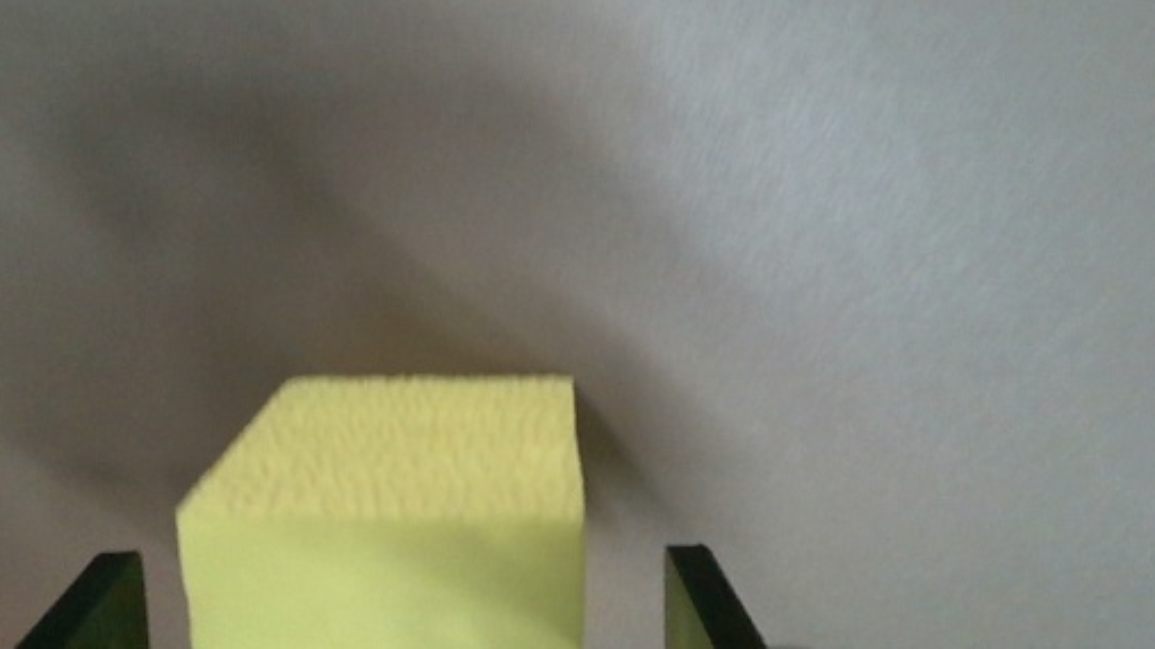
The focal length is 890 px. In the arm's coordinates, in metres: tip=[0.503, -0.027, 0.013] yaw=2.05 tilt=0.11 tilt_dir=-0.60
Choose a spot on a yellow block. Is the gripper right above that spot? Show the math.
Yellow block: at (381, 543)
Spot straight below the gripper: (407, 558)
Error right in the image ~ 0.003 m
Error up in the image ~ 0.025 m
Image right, in the arm's axes = (cos(yaw), sin(yaw)) = (cos(2.05), sin(2.05)) = (-0.461, 0.887)
Image up, in the arm's axes = (-sin(yaw), cos(yaw)) = (-0.887, -0.461)
Move = error right * image right + error up * image up = 0.003 * (-0.461, 0.887) + 0.025 * (-0.887, -0.461) = (-0.024, -0.009) m
Target = tip + move = (0.503, -0.027) + (-0.024, -0.009) = (0.479, -0.036) m
Distance to move = sqrt((-0.024)**2 + (-0.009)**2) = 0.026 m
Lined up (within 0.02 m)? 0.026 >= 0.02, so no
